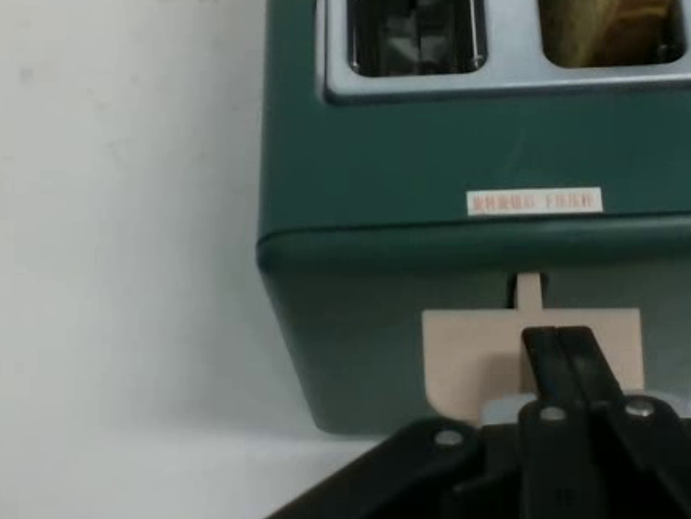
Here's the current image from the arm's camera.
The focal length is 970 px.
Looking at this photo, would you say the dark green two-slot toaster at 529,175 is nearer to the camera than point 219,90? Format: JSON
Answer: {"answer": true}
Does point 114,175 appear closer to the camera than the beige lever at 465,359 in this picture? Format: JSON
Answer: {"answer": false}
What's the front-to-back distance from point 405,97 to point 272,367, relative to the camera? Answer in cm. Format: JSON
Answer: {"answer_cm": 14.3}
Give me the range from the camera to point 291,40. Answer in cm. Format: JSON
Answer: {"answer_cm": 24.2}
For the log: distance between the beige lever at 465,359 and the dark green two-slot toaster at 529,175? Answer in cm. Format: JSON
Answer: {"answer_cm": 4.4}
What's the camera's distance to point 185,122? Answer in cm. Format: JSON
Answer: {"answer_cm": 42.5}
